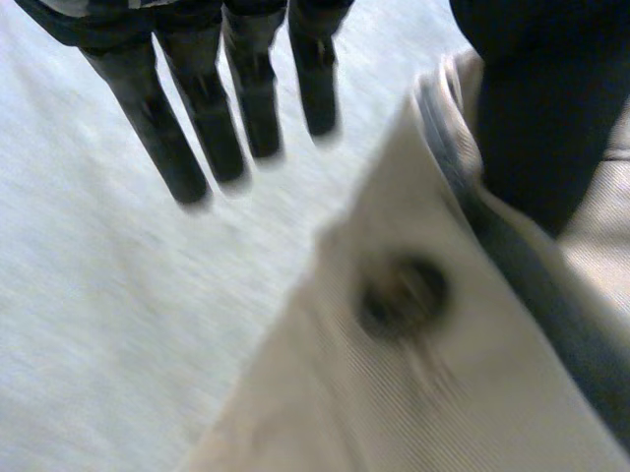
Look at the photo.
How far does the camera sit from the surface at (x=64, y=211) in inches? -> 22.5
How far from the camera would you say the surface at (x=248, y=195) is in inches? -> 28.8
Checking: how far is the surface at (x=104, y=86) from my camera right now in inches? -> 25.6
